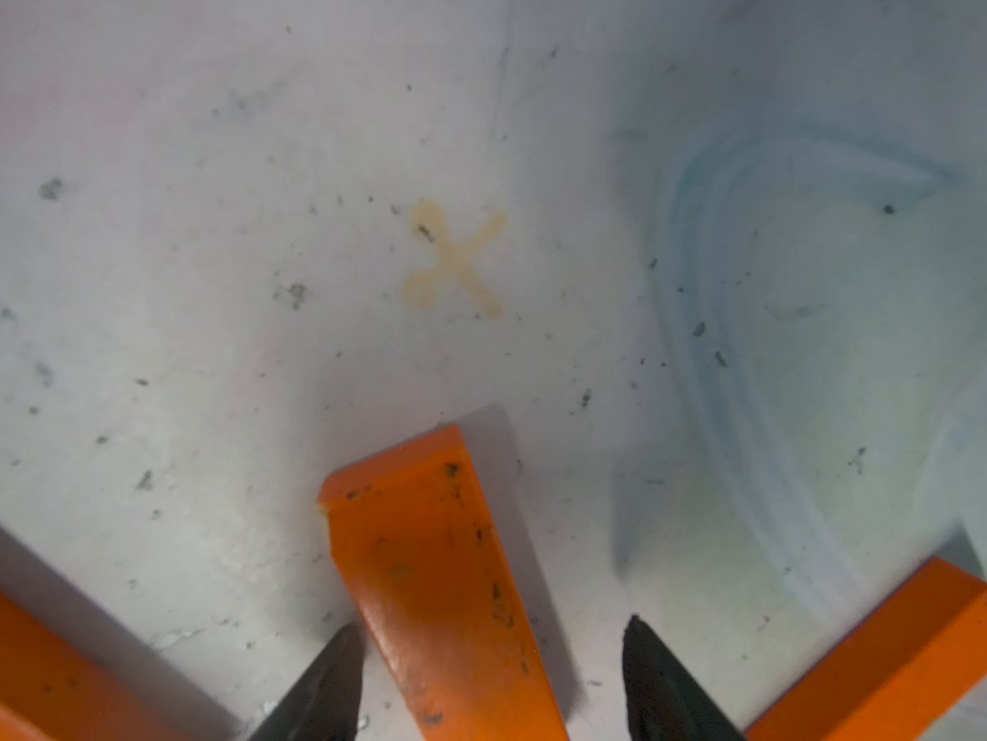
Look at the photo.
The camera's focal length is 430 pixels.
What up/down adjustment of the end effector, in its own frame, centers it on the loose orange block at 436,560? Measure in centimeters. Reply in plain English. -> Around 2.6 centimeters up, I think.
Exercise: find the lateral displacement from the fingertips to the loose orange block at 436,560. Measure in centimeters. Reply in plain English. -> From here, 1.1 centimeters left.
